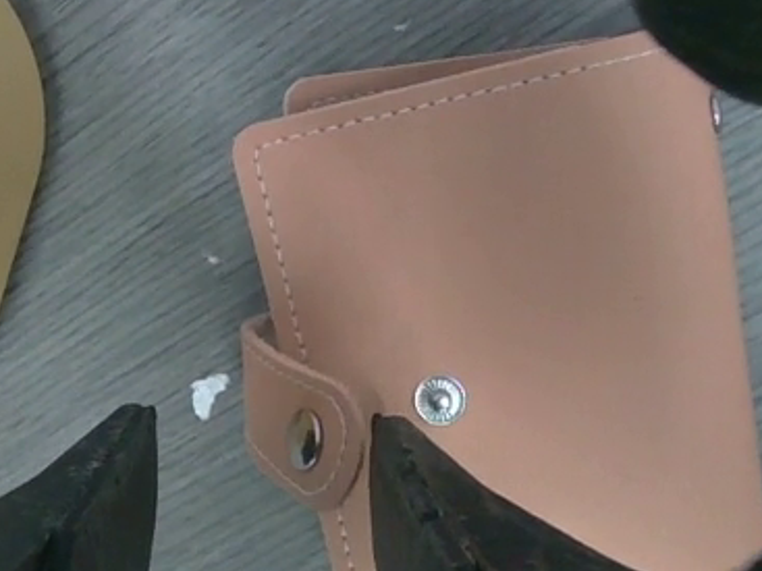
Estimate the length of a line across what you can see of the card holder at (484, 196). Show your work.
Real size ≈ 8.4 cm
Edges: (246, 396), (742, 330)
Size in the image = sqrt((742 - 246)^2 + (396 - 330)^2) = 500 px
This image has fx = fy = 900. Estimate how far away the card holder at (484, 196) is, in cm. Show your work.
Distance from the camera = focal length * real size / size in the image = 900 * 8.4 / 500 = 15.1 cm
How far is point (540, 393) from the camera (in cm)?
15.0
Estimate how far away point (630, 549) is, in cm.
15.3
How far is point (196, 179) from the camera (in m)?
0.175
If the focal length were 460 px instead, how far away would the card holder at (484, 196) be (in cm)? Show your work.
Distance from the camera = focal length * real size / size in the image = 460 * 8.4 / 500 = 7.7 cm
